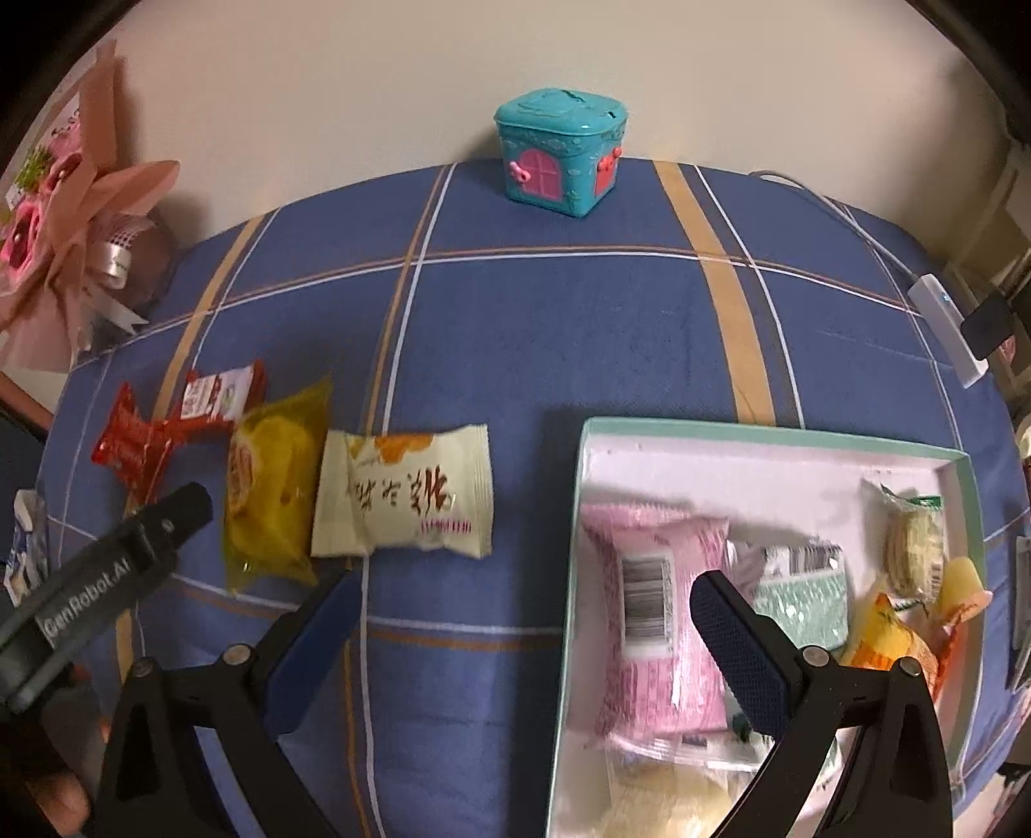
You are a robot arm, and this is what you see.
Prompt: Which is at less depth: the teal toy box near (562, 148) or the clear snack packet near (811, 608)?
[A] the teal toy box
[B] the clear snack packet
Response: [B] the clear snack packet

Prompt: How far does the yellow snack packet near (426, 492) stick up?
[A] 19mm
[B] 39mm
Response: [A] 19mm

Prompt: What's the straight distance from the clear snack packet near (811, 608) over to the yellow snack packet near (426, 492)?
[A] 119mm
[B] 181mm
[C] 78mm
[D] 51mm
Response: [B] 181mm

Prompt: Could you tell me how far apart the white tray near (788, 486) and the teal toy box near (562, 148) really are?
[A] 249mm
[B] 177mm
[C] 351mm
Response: [A] 249mm

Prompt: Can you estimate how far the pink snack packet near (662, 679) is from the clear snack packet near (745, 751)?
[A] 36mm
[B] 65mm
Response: [B] 65mm

